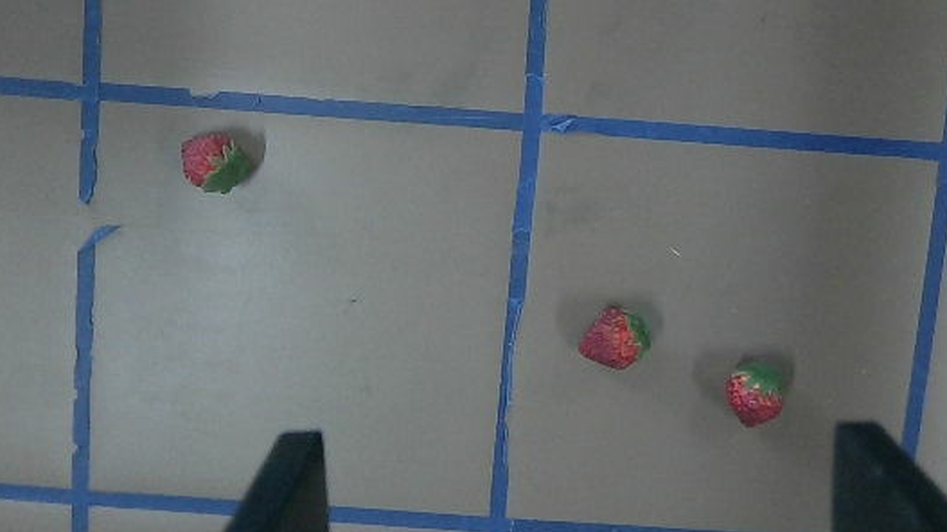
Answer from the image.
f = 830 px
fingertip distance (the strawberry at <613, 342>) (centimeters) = 29.6
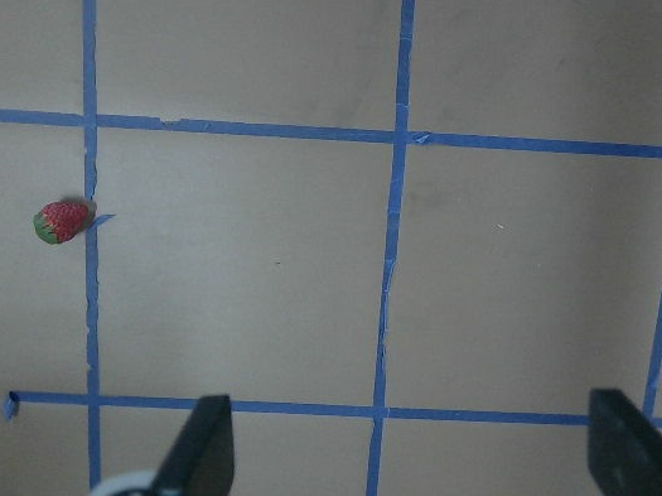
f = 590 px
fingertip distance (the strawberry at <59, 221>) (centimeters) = 37.5
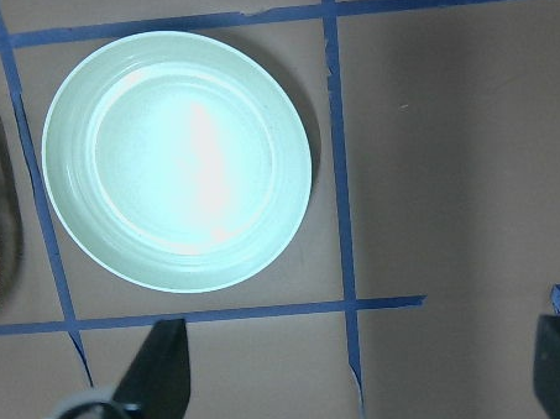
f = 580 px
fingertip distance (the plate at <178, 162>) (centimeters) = 31.1
